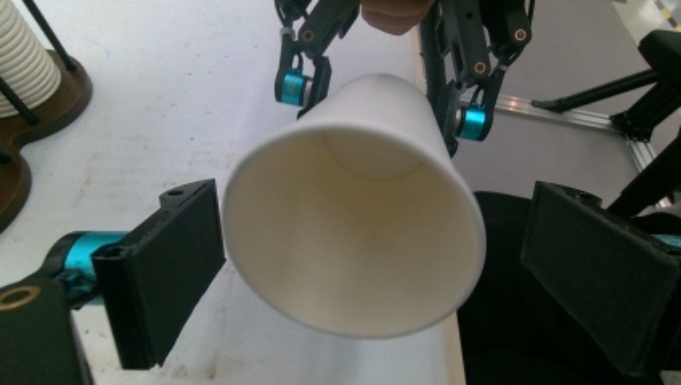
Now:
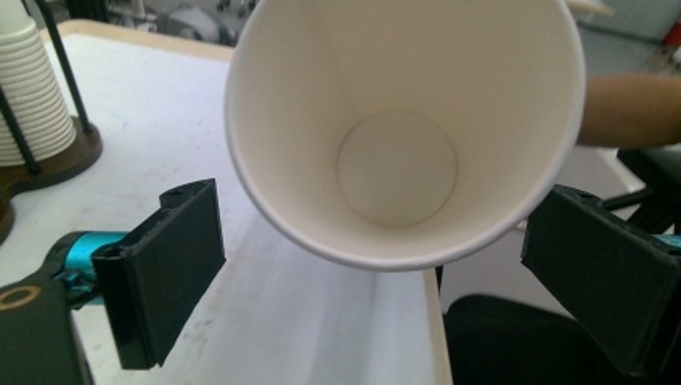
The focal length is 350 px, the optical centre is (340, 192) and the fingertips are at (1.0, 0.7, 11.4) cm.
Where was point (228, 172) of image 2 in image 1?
[227, 100]
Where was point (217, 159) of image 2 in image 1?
[213, 86]
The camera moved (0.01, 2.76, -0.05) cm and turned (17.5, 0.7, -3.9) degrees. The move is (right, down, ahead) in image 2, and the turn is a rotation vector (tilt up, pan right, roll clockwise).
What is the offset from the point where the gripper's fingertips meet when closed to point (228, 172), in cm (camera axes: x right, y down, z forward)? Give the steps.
Same point in image 1: (227, 100)
Lens distortion: small
Corrected for the turn = (227, 100) rotated by (-17.5, -0.7, 3.9) degrees = (229, 201)
Shift in y = 201 − 172 = 29 px
Pixels from centre = 201 − 192 = 9 px
Depth = (focal length × move down − pixels from centre × move ahead) / shift = (350 × 2.76 − 9 × (-0.05)) / 29 = (966 − (-0.45)) / 29 = 966.45 / 29 = 33.3 cm
Right of the camera = (x − centre x) × depth / focal length = (228 − 340) × 33.3 / 350 = -10.7 cm
Down from the camera = (y − centre y) × depth / focal length = (172 − 192) × 33.3 / 350 = -1.9 cm
From the fingertips = (right, down, depth) − fingertips = (-10.7, -1.9, 33.3) − (1.0, 0.7, 11.4) = (-11.7, -2.6, 21.9) cm
Between the fingers? no
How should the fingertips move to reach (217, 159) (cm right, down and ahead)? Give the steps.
Same point in image 1: (213, 86)
Lens distortion: small
Corrected for the turn = (213, 86) rotated by (-17.5, -0.7, 3.9) degrees = (218, 188)
Shift in y = 188 − 159 = 29 px
Pixels from centre = 188 − 192 = -4 px
Depth = (focal length × move down − pixels from centre × move ahead) / shift = (350 × 2.76 − (-4) × (-0.05)) / 29 = (966 − 0.2) / 29 = 965.8 / 29 = 33.3 cm
Right of the camera = (x − centre x) × depth / focal length = (217 − 340) × 33.3 / 350 = -11.7 cm
Down from the camera = (y − centre y) × depth / focal length = (159 − 192) × 33.3 / 350 = -3.1 cm
From the fingertips = (right, down, depth) − fingertips = (-11.7, -3.1, 33.3) − (1.0, 0.7, 11.4) = (-12.7, -3.8, 21.9) cm
Between the fingers? no
